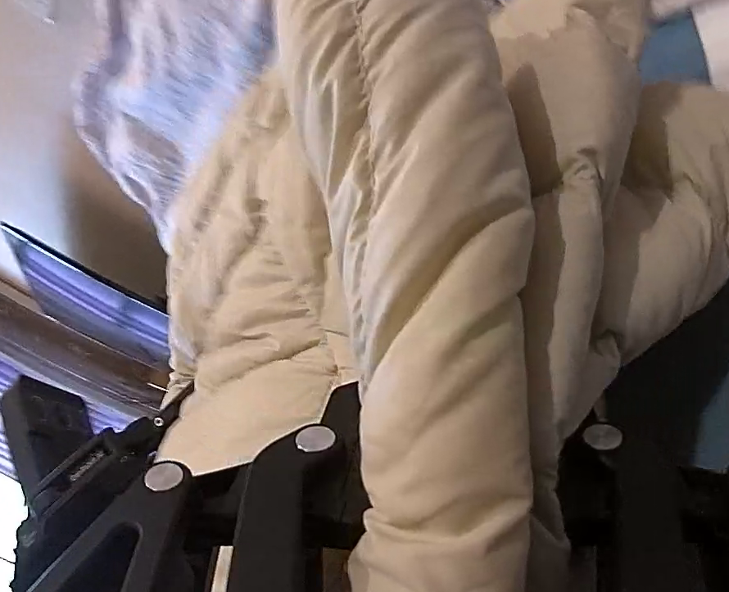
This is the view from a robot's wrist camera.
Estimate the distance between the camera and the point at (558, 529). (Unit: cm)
7
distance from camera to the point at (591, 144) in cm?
8
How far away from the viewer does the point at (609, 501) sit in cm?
7
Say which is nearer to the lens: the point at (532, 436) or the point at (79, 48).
point at (532, 436)
